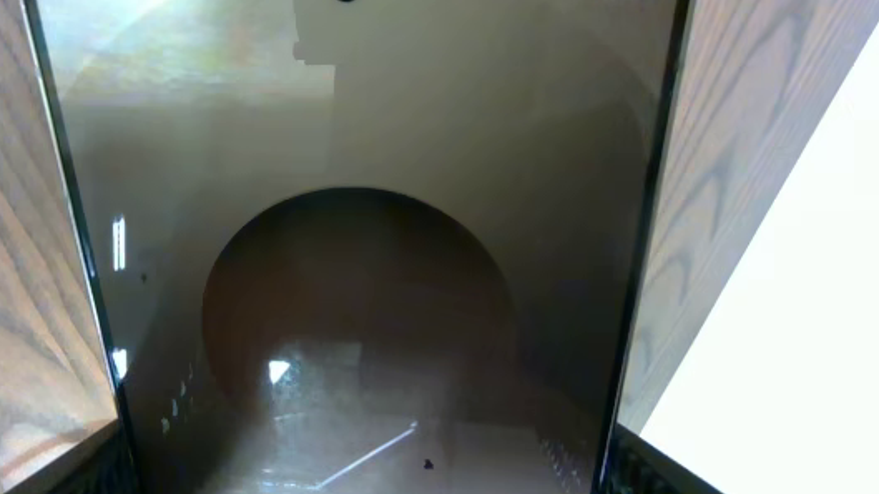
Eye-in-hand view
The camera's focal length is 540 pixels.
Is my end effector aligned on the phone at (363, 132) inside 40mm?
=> no
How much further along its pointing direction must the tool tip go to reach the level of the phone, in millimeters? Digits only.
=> 6
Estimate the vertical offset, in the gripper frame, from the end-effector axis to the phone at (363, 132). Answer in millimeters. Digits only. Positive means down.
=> -55
